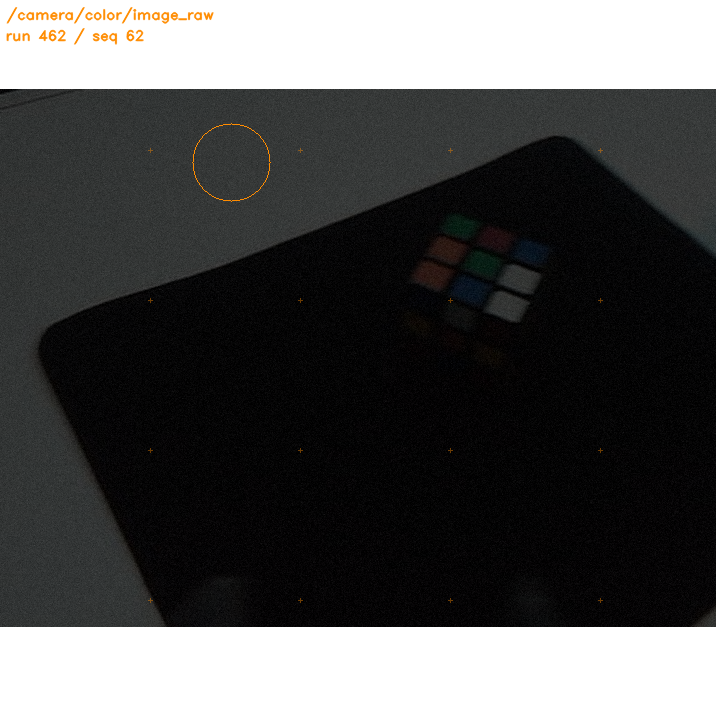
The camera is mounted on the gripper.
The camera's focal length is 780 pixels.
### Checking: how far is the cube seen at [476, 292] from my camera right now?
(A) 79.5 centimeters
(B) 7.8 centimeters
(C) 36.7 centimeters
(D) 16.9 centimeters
C

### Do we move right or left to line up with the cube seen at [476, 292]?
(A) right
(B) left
A

